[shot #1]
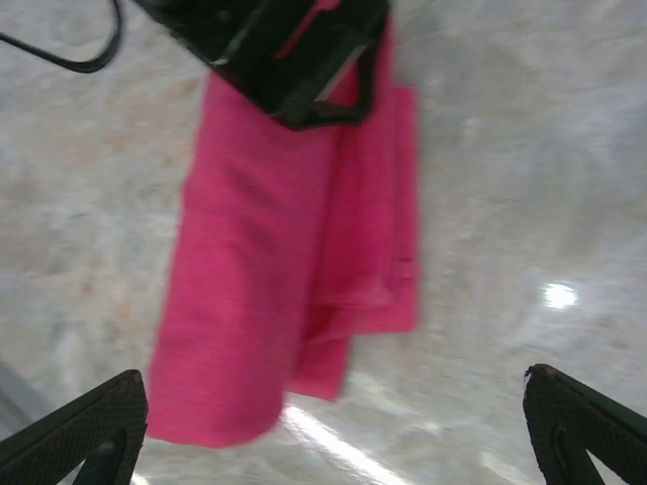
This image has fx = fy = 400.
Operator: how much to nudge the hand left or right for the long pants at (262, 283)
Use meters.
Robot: About 0.03 metres left.
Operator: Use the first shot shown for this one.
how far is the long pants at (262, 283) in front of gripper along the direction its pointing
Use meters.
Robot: 0.09 metres in the pointing direction.
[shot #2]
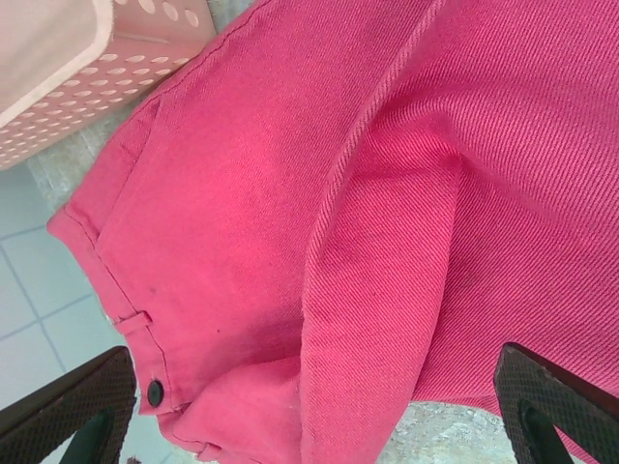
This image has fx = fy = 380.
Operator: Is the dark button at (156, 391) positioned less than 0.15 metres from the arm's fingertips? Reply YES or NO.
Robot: NO
